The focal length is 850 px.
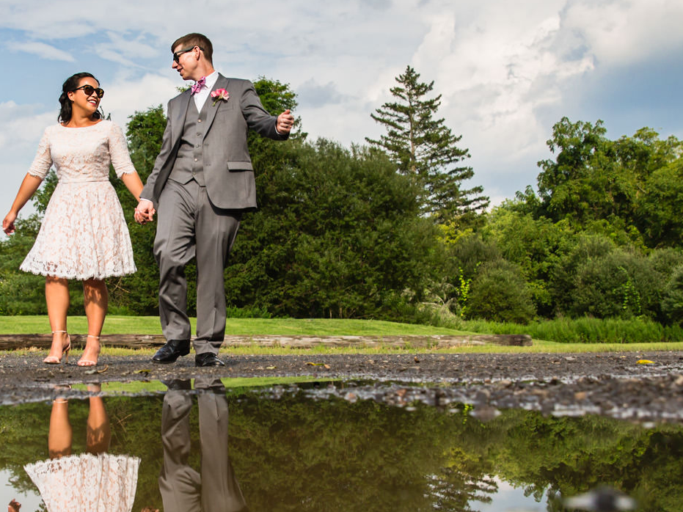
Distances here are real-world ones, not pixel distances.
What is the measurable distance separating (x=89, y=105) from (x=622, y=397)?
16.8 ft

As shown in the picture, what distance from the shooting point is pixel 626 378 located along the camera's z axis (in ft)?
18.2

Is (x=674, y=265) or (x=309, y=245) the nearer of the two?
(x=309, y=245)

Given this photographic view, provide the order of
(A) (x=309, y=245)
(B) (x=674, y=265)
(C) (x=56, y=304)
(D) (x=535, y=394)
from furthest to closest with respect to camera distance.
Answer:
(B) (x=674, y=265)
(A) (x=309, y=245)
(C) (x=56, y=304)
(D) (x=535, y=394)

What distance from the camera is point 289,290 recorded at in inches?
1490

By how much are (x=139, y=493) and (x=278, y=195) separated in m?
36.2

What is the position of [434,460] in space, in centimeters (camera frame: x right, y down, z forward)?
(27, 60, 256)

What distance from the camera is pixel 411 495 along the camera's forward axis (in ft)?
6.70

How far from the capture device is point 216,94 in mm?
6906

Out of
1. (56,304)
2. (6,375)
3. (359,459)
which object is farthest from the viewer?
(56,304)

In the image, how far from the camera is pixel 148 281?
126 feet

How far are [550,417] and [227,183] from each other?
3.93 meters

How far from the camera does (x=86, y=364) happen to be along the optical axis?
266 inches

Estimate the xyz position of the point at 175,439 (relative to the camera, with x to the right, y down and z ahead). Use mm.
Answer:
(-581, 645, 2924)

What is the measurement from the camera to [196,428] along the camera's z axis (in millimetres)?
3178

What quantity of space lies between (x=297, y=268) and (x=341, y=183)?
4.09m

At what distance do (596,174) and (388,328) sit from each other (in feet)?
161

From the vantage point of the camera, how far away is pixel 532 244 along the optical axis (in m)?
58.3

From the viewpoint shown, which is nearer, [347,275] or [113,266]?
[113,266]

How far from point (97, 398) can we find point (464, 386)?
2.08 meters

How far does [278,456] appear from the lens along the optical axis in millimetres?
2565

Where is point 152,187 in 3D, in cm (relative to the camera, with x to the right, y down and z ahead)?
(-161, -59, 717)

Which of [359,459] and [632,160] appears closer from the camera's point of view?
[359,459]
